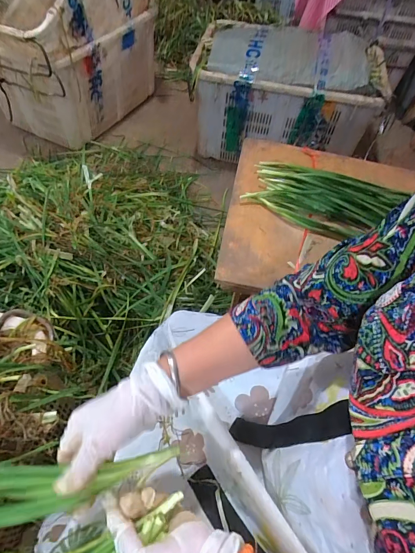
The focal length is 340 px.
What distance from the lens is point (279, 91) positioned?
1087mm

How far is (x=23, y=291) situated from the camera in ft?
2.839

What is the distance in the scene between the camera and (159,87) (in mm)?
1509

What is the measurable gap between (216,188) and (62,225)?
0.653m

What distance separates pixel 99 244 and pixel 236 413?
559 millimetres

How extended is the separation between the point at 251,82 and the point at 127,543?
3.787 ft

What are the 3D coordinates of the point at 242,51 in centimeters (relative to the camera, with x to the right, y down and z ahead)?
(11.4, -73.2, 109.6)

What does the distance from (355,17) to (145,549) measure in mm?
1772

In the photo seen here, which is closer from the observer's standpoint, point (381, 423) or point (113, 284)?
point (381, 423)

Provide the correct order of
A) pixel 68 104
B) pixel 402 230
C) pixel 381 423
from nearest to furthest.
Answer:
pixel 381 423 → pixel 402 230 → pixel 68 104

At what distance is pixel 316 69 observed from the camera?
111.1cm

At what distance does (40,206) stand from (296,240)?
0.648 m

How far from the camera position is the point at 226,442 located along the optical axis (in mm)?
404

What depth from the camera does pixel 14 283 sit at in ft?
2.845

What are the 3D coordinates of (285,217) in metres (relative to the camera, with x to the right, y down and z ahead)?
(0.149, -0.112, 0.642)

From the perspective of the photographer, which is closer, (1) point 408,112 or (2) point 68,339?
(2) point 68,339

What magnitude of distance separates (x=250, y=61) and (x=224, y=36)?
199 mm

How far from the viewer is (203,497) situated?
42.4 cm

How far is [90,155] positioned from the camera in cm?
130.6

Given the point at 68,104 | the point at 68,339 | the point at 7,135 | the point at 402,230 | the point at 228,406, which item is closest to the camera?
the point at 402,230

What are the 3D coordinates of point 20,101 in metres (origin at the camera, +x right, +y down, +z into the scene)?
(-0.648, -0.608, 1.168)

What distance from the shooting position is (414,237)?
9.78 inches
